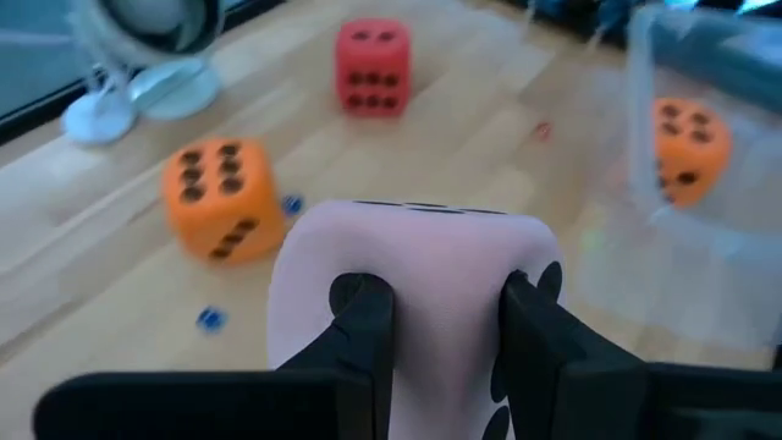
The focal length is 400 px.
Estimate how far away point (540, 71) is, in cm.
52.8
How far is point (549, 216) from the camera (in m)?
0.404
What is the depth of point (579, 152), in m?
0.453
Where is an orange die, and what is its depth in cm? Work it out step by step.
Pixel: (693, 142)
Edge pixels: (692, 102), (692, 204)
Size in the image = 204 − 102 = 102 px
Physical size ≈ 9.6 cm
Depth = focal length × physical size / size in the image = 400 × 9.6 / 102 = 37.6 cm
